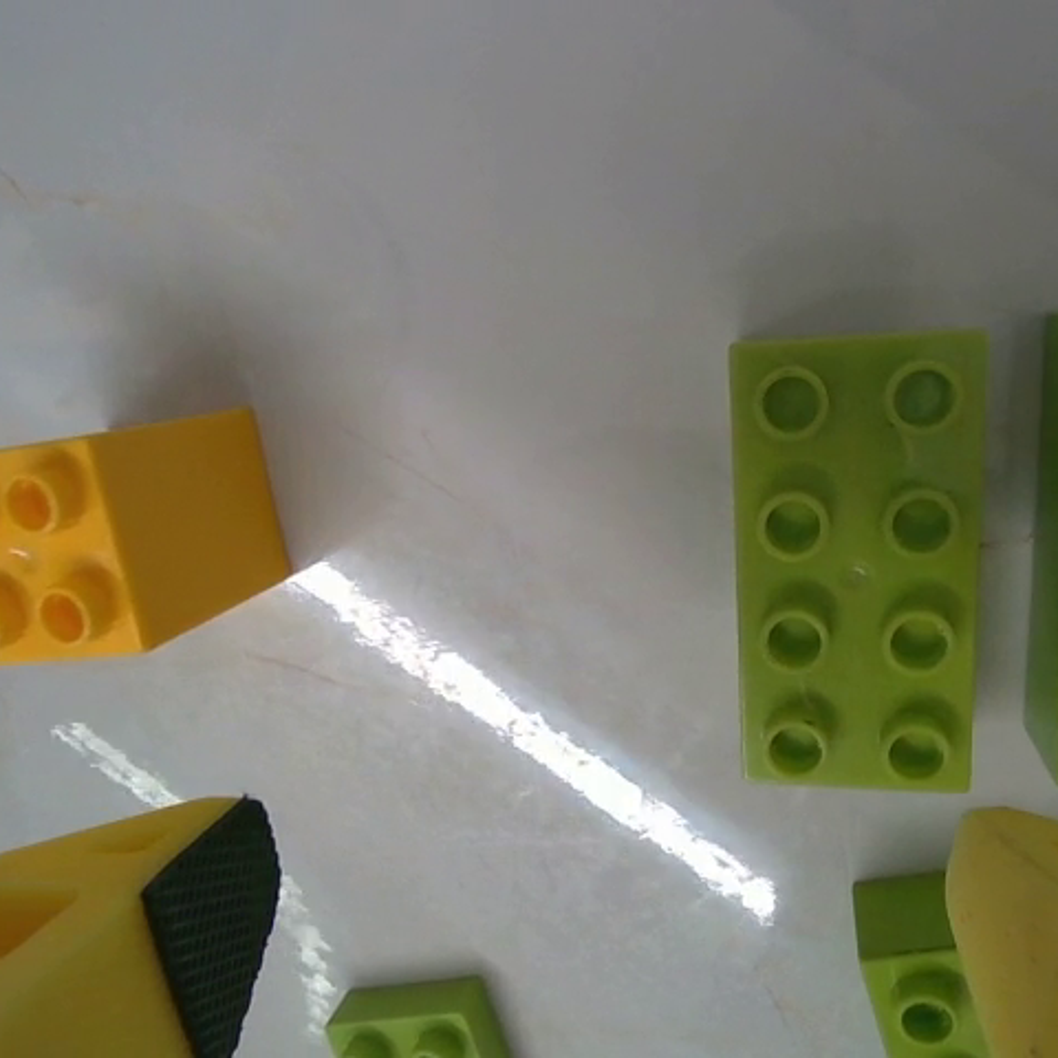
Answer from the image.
(1) Shove the lego at (95, 545) toward the green toy block at (858, 430): does it go right or left in this picture?
Solution: right
(2) Does a push to the left in the image carry the lime-green brick at (437, 1019) away from or toward the lego at (95, 545)?
Solution: toward
(3) Which way in the image should the green toy block at (858, 430) be dragged so it ends up nearer the lime-green brick at (437, 1019), left or right?
Solution: left
(4) Is the claim 'the lime-green brick at (437, 1019) is nearer the camera than the green toy block at (858, 430)' false?
Solution: yes
